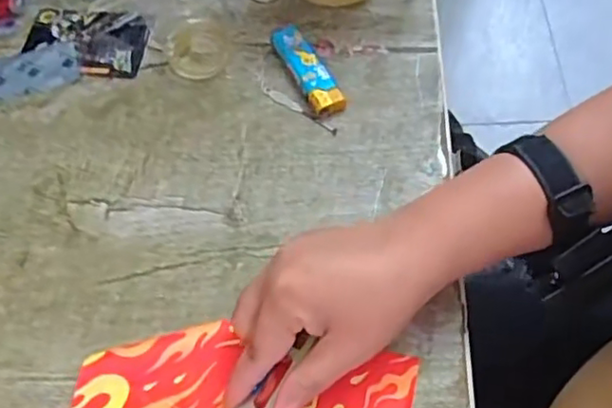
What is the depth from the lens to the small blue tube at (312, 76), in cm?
44.2
